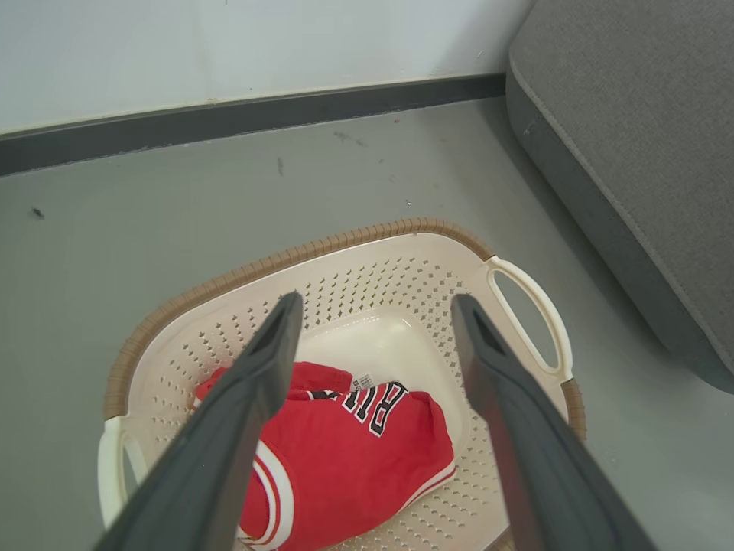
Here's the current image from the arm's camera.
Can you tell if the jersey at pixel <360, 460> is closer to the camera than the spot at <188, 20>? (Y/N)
Y.
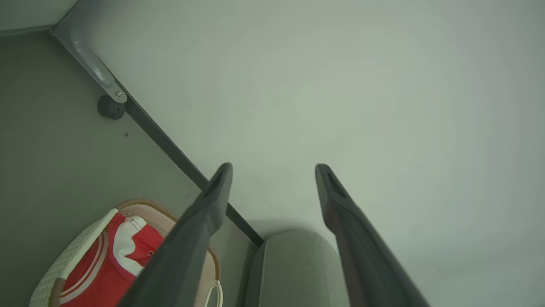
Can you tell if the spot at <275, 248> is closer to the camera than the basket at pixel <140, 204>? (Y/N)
N.
